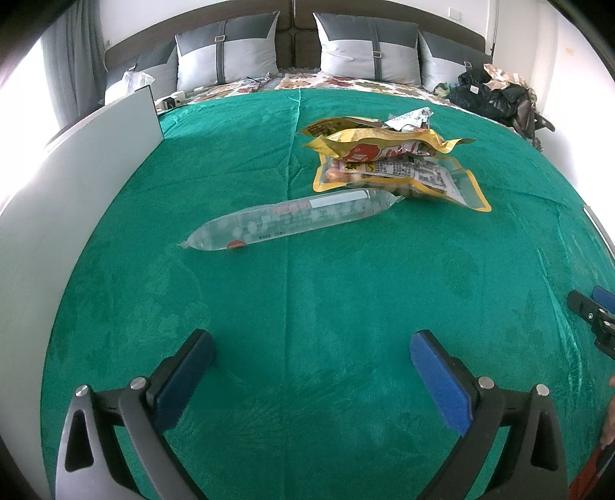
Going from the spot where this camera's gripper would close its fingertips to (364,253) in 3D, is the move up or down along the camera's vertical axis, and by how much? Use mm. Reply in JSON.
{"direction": "up", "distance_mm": 39}

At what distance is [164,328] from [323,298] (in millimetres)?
95

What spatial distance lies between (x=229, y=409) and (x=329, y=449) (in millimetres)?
50

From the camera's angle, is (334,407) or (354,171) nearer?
(334,407)

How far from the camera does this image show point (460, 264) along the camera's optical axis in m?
0.141

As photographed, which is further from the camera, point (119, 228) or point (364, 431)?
point (119, 228)

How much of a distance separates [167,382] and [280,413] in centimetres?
5.3

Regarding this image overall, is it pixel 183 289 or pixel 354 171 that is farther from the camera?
pixel 354 171

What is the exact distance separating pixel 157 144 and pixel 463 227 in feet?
1.304

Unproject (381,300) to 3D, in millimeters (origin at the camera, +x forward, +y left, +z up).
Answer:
(126, -38, -22)

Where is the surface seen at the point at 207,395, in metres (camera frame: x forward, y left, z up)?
(0.094, 0.052, -0.066)

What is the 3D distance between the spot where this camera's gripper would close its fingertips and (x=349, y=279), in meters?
0.033

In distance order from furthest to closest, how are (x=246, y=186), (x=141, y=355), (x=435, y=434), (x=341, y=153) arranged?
(x=246, y=186) > (x=341, y=153) > (x=141, y=355) > (x=435, y=434)

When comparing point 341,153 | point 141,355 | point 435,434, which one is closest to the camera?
point 435,434

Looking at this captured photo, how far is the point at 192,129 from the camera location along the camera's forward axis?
0.294m

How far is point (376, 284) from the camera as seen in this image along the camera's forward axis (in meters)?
0.133

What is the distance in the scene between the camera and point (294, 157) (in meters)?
0.219

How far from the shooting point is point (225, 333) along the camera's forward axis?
4.50 inches

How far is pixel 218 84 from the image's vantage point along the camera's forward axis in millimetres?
859

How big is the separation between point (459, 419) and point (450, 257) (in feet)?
0.385

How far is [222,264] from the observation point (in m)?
0.140

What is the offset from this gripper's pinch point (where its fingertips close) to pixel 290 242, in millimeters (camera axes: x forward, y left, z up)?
(20, 14, 46)

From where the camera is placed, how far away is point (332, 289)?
0.131m

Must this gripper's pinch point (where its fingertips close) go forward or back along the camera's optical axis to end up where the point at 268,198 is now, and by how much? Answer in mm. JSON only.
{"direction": "forward", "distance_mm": 48}

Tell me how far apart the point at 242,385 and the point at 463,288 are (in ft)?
0.463

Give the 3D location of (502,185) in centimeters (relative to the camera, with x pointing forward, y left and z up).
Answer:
(21.4, -23.7, 9.3)

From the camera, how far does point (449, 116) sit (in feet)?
1.226
